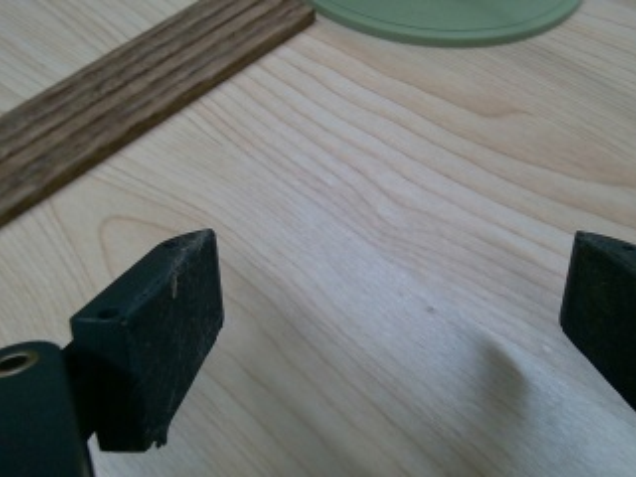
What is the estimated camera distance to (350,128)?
0.506 ft

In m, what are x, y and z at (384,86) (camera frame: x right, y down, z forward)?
(0.026, -0.059, 0.165)

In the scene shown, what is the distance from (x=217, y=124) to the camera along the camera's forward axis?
0.515ft

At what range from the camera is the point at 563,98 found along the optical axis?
0.525 feet

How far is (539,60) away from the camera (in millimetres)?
172

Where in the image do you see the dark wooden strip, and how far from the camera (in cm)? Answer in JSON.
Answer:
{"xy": [94, 120], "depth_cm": 15.3}

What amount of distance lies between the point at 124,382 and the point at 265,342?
0.173 ft

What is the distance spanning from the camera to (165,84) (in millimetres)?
162

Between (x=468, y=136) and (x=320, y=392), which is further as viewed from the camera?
(x=468, y=136)

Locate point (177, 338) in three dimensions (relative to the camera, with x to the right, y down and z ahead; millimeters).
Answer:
(-24, 17, 77)

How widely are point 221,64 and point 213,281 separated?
107mm

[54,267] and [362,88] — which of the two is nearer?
[54,267]

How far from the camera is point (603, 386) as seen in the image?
4.13 inches

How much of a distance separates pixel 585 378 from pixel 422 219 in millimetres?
62

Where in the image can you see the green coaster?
(450,16)

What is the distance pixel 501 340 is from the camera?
0.11 metres

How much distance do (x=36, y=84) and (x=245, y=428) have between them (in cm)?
15.0

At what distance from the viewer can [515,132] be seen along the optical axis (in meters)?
0.15

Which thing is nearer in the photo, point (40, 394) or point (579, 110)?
point (40, 394)
